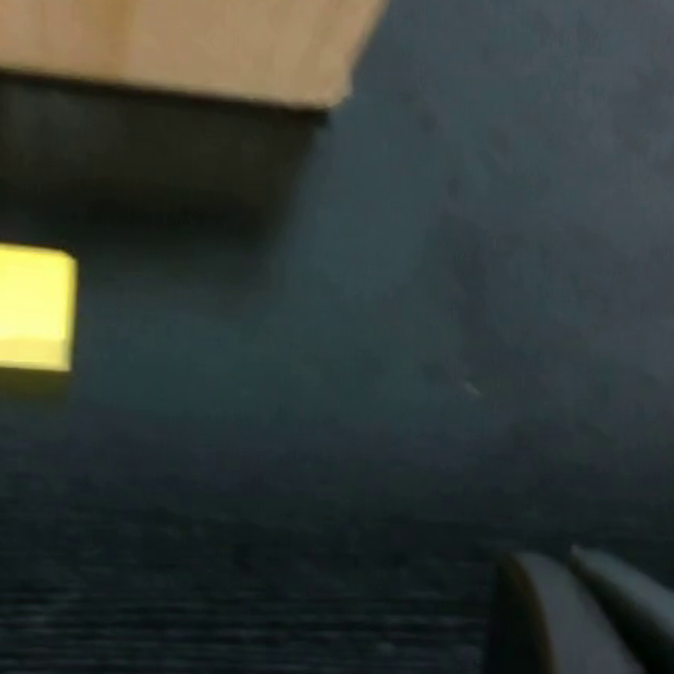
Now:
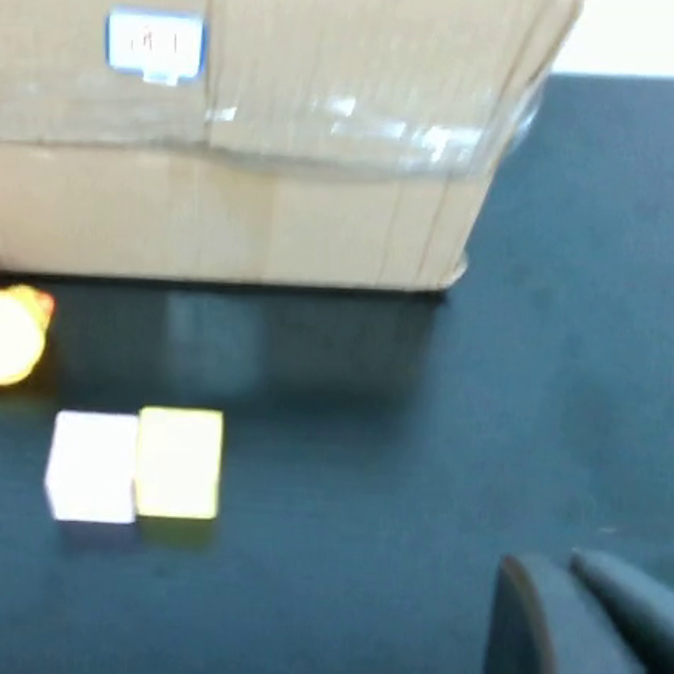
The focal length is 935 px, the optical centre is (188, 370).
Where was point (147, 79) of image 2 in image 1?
out of view
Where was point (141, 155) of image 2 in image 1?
out of view
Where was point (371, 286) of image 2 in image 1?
[246, 98]
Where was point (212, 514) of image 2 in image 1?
[66, 367]
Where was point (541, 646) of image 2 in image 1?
on the gripper
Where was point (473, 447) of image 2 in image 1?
[343, 291]
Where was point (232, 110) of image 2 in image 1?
out of view
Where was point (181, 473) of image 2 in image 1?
[29, 325]
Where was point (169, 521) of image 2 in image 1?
[17, 372]
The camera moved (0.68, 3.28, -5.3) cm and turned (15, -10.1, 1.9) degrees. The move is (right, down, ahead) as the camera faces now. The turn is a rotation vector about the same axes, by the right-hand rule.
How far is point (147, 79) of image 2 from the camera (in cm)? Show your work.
Same point in image 1: out of view, so can't triangulate
Estimated depth ~ 38.8 cm
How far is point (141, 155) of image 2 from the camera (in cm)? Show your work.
Same point in image 1: out of view, so can't triangulate
Estimated depth ~ 43.3 cm
